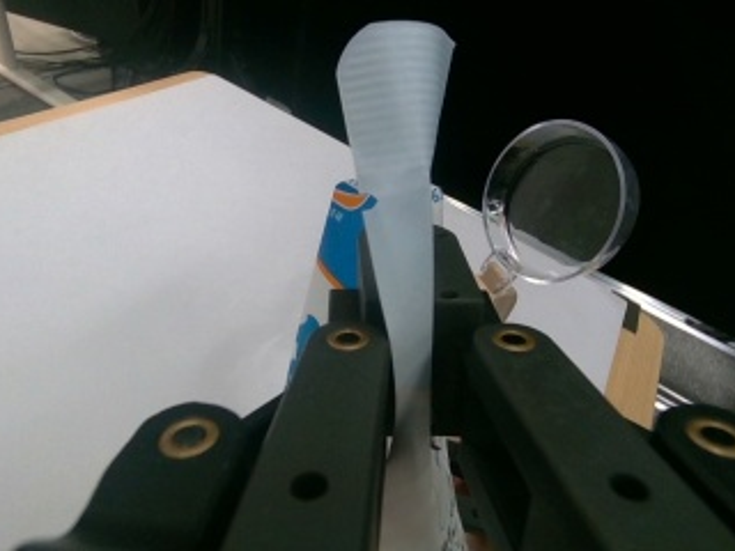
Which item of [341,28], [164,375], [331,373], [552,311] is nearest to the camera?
[331,373]

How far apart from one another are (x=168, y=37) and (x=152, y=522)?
5.862ft

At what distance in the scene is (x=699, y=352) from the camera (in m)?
1.418

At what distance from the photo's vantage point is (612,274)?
1.287 metres

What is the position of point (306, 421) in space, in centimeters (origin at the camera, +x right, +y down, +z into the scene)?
(-0.7, 1.8, 6.1)

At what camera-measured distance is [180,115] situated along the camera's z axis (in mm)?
494

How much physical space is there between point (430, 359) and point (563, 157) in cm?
20.0

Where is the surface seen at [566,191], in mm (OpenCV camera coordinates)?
(101, -43, 252)

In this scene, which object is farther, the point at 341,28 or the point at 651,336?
the point at 341,28

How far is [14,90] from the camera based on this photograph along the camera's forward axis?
157.3 centimetres

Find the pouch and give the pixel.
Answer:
(396, 173)

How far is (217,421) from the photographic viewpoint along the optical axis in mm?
63

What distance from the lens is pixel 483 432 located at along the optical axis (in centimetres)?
7.7

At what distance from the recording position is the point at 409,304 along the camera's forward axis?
0.084 meters

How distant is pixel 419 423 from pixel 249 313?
10.57 inches

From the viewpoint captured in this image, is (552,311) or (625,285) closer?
(552,311)

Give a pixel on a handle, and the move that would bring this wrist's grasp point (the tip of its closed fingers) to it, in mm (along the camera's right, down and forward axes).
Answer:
(563,200), offset (95, -33, 145)

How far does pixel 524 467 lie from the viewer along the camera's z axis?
0.060 meters

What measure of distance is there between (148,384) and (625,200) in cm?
26.4
